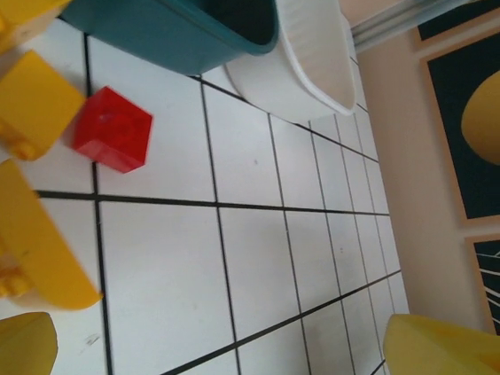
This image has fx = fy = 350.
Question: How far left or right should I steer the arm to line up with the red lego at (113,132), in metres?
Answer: 0.052 metres to the left, approximately.

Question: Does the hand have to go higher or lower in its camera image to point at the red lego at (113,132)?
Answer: Shift up.

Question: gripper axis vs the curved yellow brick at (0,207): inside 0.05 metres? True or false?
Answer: False.

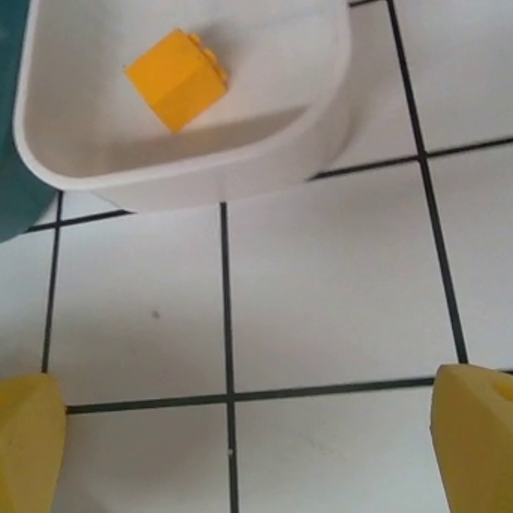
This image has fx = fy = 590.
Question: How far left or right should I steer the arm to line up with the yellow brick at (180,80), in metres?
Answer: 0.029 metres to the left, approximately.

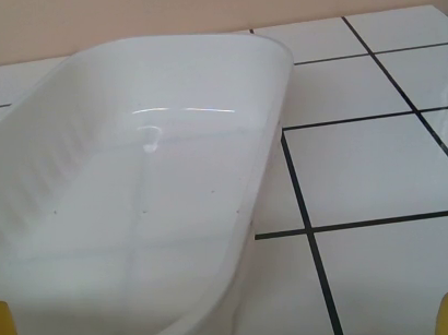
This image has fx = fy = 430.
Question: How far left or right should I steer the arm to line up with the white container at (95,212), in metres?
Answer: 0.077 metres to the left, approximately.

